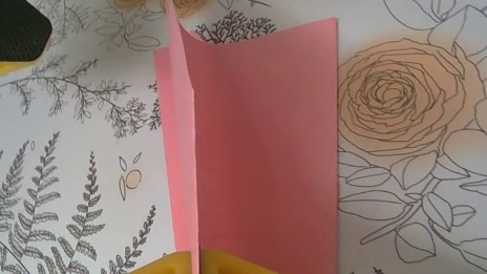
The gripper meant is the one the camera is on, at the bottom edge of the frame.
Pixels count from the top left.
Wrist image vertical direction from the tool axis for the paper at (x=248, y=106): Up
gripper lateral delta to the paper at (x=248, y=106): Right by 1.8 centimeters
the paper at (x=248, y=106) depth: 13.9 centimeters
